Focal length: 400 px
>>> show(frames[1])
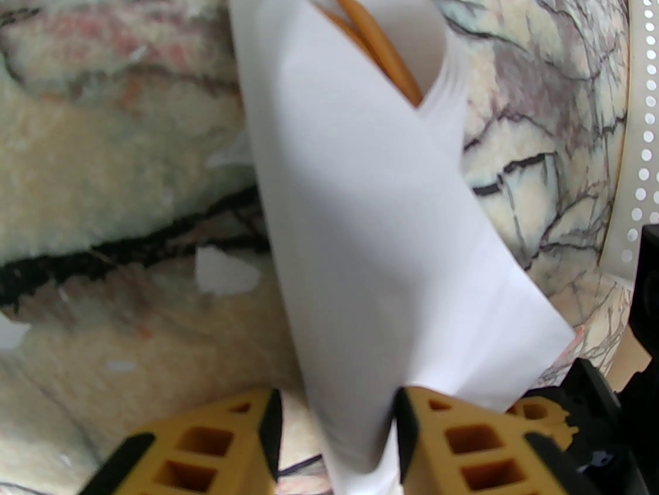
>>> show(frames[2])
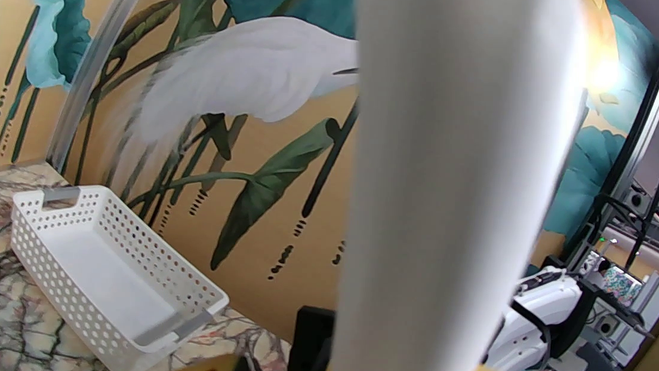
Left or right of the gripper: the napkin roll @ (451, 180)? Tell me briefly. Right!
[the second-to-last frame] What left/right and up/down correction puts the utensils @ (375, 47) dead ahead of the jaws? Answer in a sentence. That's 14 mm right and 77 mm up.
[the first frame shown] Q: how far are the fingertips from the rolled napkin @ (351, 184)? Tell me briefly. Close to 53 mm.
